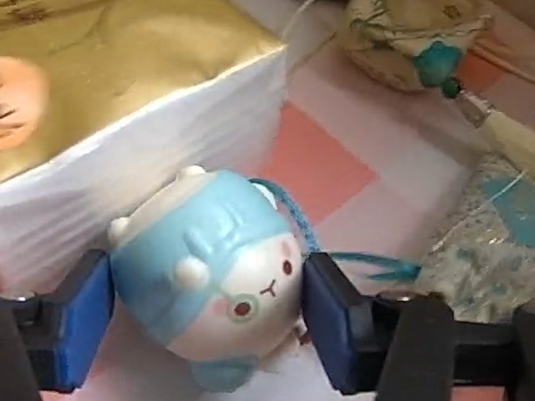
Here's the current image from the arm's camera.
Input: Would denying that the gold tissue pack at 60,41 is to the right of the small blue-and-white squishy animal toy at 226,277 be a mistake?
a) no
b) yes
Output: a)
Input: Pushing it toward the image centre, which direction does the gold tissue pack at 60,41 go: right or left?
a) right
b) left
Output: a)
